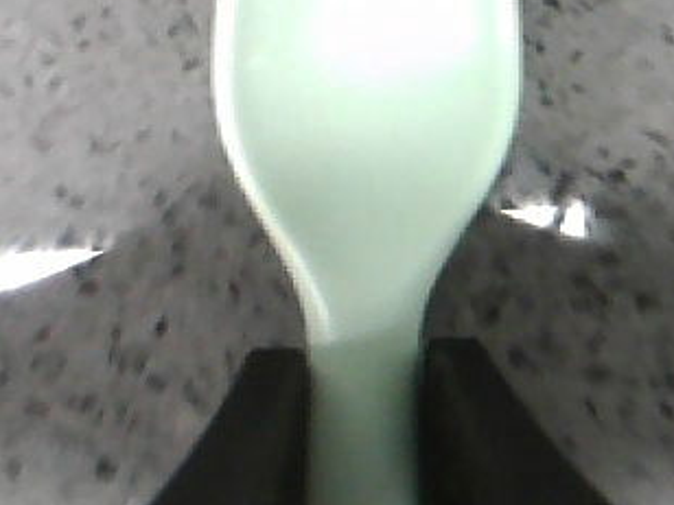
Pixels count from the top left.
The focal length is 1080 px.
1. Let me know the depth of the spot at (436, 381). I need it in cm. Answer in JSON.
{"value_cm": 11}
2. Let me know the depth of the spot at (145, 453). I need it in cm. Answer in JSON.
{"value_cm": 14}
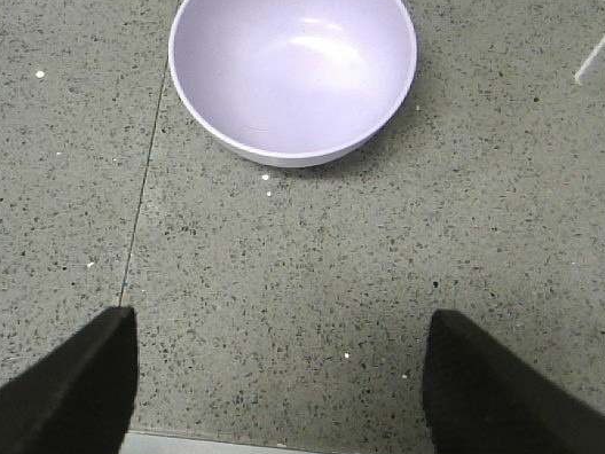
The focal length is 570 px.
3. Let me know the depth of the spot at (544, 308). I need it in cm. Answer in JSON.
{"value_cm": 32}
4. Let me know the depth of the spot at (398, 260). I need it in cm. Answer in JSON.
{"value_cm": 33}
